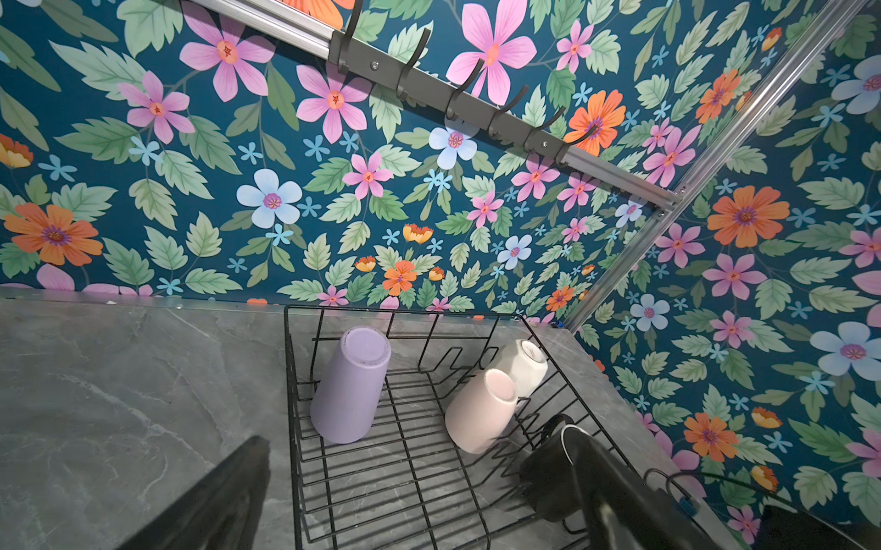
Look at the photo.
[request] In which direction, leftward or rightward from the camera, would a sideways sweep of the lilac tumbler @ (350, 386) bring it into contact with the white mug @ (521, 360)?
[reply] rightward
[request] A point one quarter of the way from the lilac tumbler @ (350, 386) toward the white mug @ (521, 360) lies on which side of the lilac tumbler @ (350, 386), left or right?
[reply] right
